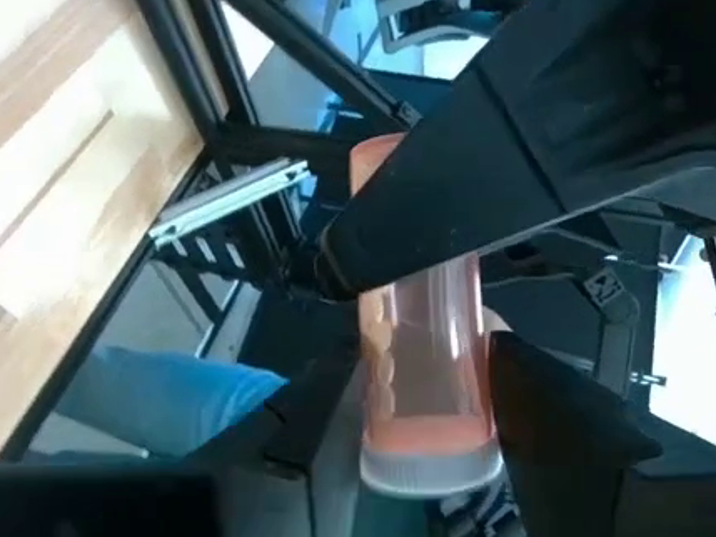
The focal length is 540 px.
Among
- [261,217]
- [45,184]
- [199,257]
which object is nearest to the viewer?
[45,184]

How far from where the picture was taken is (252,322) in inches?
96.71

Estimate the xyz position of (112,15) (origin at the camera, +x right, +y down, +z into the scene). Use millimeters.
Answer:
(-178, -183, 393)

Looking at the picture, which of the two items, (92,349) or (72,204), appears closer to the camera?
(72,204)

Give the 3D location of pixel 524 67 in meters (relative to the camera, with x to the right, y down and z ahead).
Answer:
(0.026, -0.031, 0.081)

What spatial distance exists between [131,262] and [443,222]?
42.8 centimetres

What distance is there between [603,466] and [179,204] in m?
0.474

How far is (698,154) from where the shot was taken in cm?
8.0

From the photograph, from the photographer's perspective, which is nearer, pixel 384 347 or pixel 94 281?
pixel 384 347

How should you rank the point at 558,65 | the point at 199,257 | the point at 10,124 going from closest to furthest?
the point at 558,65
the point at 10,124
the point at 199,257

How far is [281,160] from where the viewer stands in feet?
1.644

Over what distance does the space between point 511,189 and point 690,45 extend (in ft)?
0.124

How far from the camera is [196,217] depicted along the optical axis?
488 millimetres

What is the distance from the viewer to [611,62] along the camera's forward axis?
84 millimetres

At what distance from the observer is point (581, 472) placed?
2.60 inches

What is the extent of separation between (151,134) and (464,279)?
420 millimetres

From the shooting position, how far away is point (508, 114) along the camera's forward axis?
81 mm

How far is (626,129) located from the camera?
0.083 m

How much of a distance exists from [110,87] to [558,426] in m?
0.423

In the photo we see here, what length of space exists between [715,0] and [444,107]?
44 millimetres

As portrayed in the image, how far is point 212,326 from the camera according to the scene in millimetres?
2127

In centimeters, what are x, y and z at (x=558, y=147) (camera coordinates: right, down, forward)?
(3.1, -1.9, 8.2)
